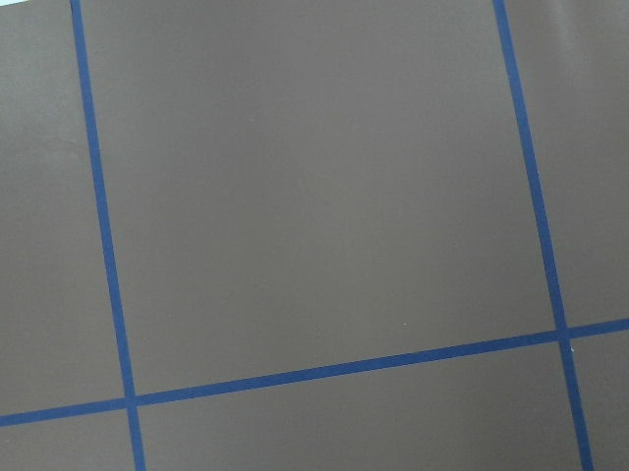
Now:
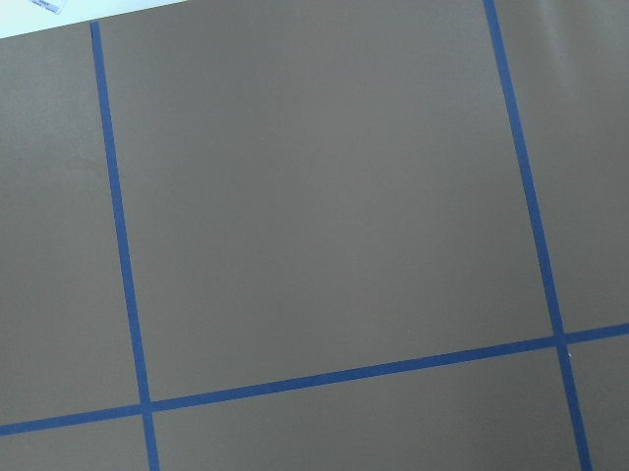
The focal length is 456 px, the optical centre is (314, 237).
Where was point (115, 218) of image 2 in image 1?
[97, 203]
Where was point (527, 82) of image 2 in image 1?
[533, 63]
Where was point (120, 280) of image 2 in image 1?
[103, 269]
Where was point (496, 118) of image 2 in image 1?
[500, 100]
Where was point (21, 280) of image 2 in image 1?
out of view
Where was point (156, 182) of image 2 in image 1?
[141, 165]
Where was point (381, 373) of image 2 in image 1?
[376, 367]
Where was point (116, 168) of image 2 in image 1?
[98, 150]
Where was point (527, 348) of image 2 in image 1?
[528, 343]
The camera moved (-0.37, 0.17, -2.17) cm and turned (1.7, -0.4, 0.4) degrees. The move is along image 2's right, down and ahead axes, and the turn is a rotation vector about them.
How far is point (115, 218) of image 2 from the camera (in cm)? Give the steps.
Same point in image 1: (97, 203)
Lens distortion: small
With the camera's turn undone = (97, 203) rotated by (-1.7, 0.4, -0.4) degrees = (101, 218)
Disparity in x = 101 - 115 = -14 px
Pixels from centre = 101 - 314 = -213 px
Depth = (focal length * move right - pixels from centre * move ahead) / disparity = (456 * (-0.37) - (-213) * (-2.17)) / (-14) = (-168.72 - 462.21) / (-14) = -630.93 / (-14) = 45.1 cm
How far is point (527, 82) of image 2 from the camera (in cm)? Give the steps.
Same point in image 1: (533, 63)
Lens distortion: small
With the camera's turn undone = (533, 63) rotated by (-1.7, 0.4, -0.4) degrees = (533, 76)
Disparity in x = 533 - 527 = 6 px, too small to triangulate
Estimated depth ~ 44.8 cm
